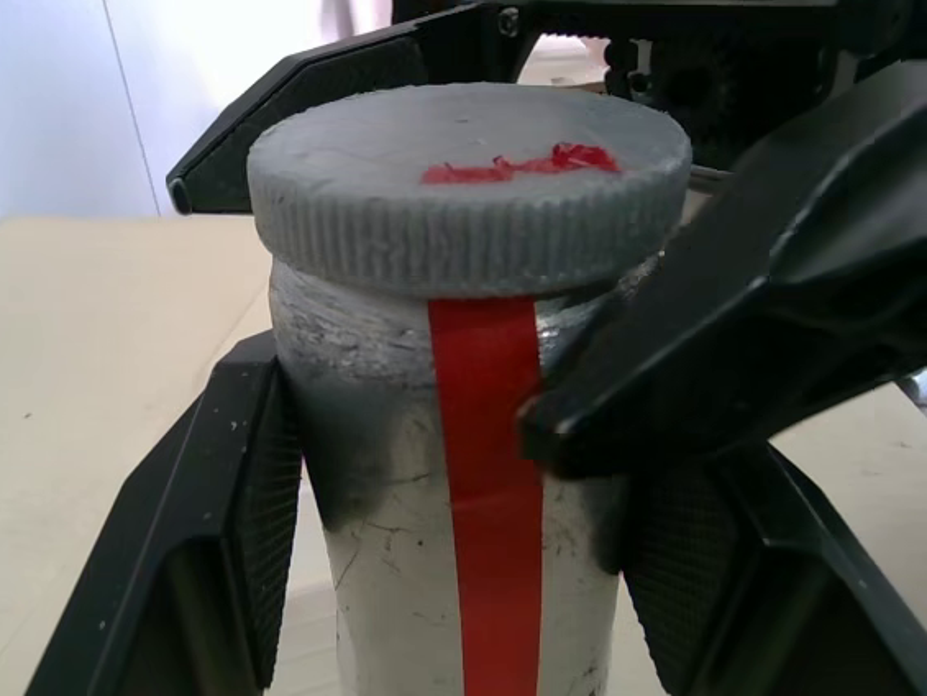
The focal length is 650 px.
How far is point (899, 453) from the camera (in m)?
0.318
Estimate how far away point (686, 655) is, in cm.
6.7
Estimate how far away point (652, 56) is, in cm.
11.3
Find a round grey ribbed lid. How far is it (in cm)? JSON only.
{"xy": [348, 207], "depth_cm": 5.8}
